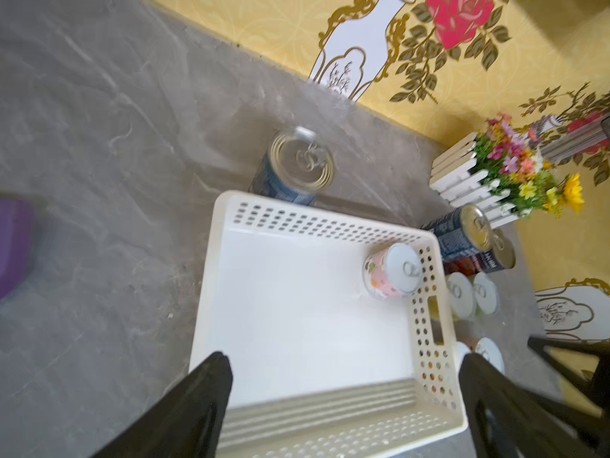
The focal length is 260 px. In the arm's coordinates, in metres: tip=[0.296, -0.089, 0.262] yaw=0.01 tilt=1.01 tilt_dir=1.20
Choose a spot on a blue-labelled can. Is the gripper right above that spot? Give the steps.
Blue-labelled can: pixel (295, 172)
Going straight down, the gripper lands at: (228, 356)
Gap right in the image ≈ 0.025 m
Gap up in the image ≈ 0.182 m
Image right, in the arm's axes = (cos(yaw), sin(yaw)) = (cos(0.01), sin(0.01)) = (1.000, 0.010)
Image up, in the arm's axes = (-sin(yaw), cos(yaw)) = (-0.010, 1.000)
Move = gap right × image right + gap up × image up = 0.025 × (1.000, 0.010) + 0.182 × (-0.010, 1.000) = (0.023, 0.182) m
Goal = tip + move = (0.296, -0.089) + (0.023, 0.182) = (0.319, 0.093) m
Length of the move = √(0.023² + 0.182²) = 0.183 m
Lined up (within 0.02 m)? 0.183 ≥ 0.02, so no
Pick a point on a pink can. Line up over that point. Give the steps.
Pink can: pixel (391, 268)
Going straight down, the gripper lands at: (228, 356)
Gap right in the image ≈ 0.204 m
Gap up in the image ≈ 0.112 m
Image right, in the arm's axes = (cos(yaw), sin(yaw)) = (cos(0.01), sin(0.01)) = (1.000, 0.010)
Image up, in the arm's axes = (-sin(yaw), cos(yaw)) = (-0.010, 1.000)
Move = gap right × image right + gap up × image up = 0.204 × (1.000, 0.010) + 0.112 × (-0.010, 1.000) = (0.203, 0.114) m
Goal = tip + move = (0.296, -0.089) + (0.203, 0.114) = (0.499, 0.025) m
Length of the move = √(0.203² + 0.114²) = 0.233 m
Lined up already (within 0.02 m)? 0.233 ≥ 0.02, so no
